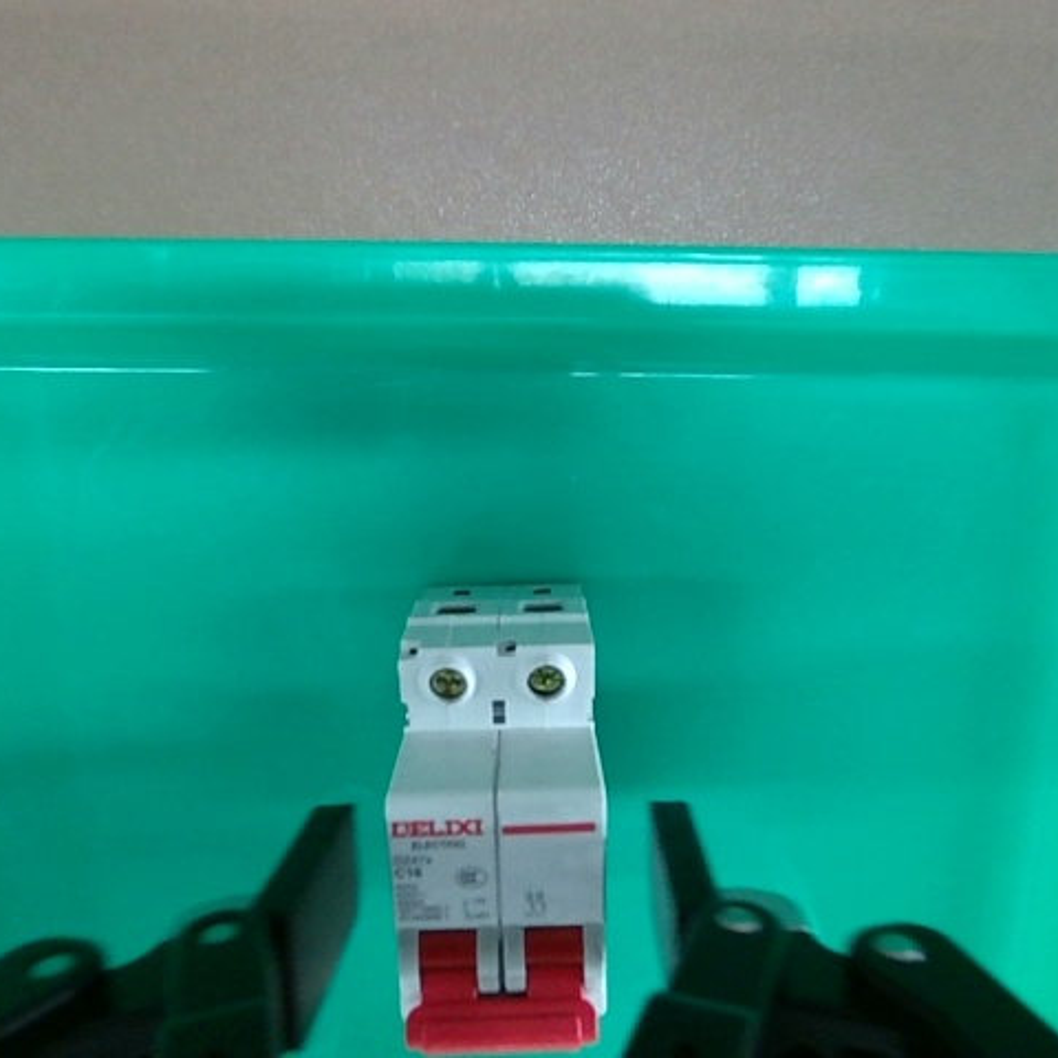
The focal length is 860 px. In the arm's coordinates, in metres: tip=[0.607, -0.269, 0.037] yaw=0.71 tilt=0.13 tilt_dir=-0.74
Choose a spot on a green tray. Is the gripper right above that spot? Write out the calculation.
Green tray: pixel (900, 519)
Spot straight below the gripper: (500, 842)
Error right in the picture ≈ 0.089 m
Error up in the picture ≈ 0.054 m
Picture right, in the arm's axes = (cos(yaw), sin(yaw)) = (cos(0.71), sin(0.71)) = (0.758, 0.652)
Picture up, in the arm's axes = (-sin(yaw), cos(yaw)) = (-0.652, 0.758)
Move = error right × picture right + error up × picture up = 0.089 × (0.758, 0.652) + 0.054 × (-0.652, 0.758) = (0.032, 0.099) m
Target = tip + move = (0.607, -0.269) + (0.032, 0.099) = (0.639, -0.170) m
Length of the move = √(0.032² + 0.099²) = 0.104 m
Lined up (within 0.02 m)? 0.104 ≥ 0.02, so no
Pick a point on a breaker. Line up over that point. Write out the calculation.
Breaker: pixel (494, 805)
Spot straight below the gripper: (500, 842)
Error right in the picture ≈ 0.000 m
Error up in the picture ≈ 0.022 m
Picture right, in the arm's axes = (cos(yaw), sin(yaw)) = (cos(0.71), sin(0.71)) = (0.758, 0.652)
Picture up, in the arm's axes = (-sin(yaw), cos(yaw)) = (-0.652, 0.758)
Move = error right × picture right + error up × picture up = 0.000 × (0.758, 0.652) + 0.022 × (-0.652, 0.758) = (-0.014, 0.017) m
Target = tip + move = (0.607, -0.269) + (-0.014, 0.017) = (0.593, -0.252) m
Length of the move = √((-0.014)² + 0.017²) = 0.022 m
Lined up to begin with (within 0.02 m)? 0.022 ≥ 0.02, so no
